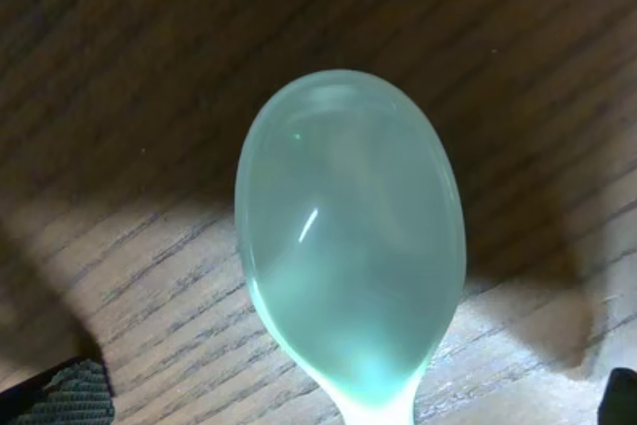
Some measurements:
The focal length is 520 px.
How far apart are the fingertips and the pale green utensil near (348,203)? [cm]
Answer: Distance is 4.4 cm.
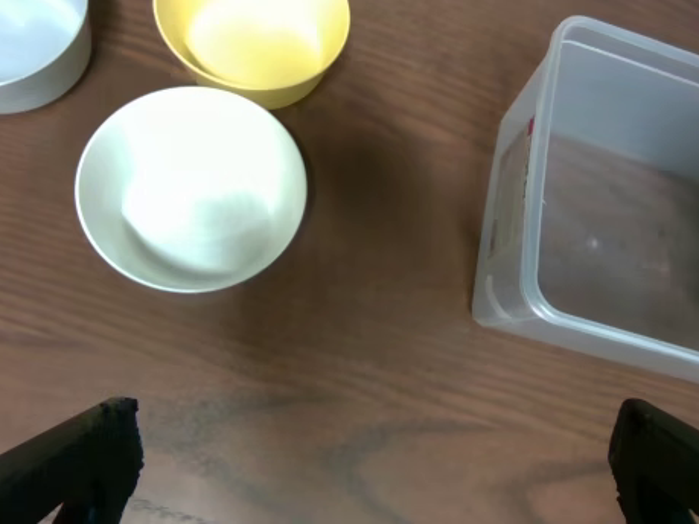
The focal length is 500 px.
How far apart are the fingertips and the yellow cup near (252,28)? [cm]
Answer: Distance is 33.1 cm.
